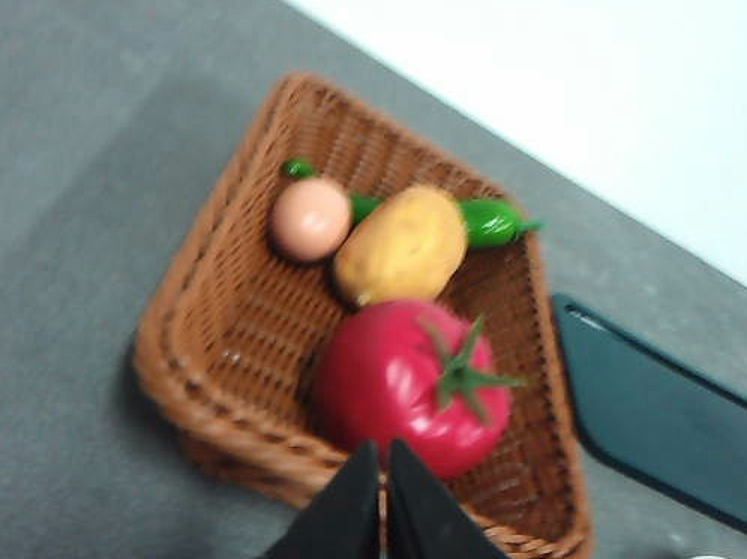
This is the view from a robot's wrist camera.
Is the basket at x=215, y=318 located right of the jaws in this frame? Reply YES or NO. NO
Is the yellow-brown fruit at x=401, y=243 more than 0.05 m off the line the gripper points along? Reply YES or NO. NO
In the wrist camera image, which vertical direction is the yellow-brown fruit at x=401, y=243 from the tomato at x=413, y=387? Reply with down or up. Up
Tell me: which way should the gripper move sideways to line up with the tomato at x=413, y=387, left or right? Right
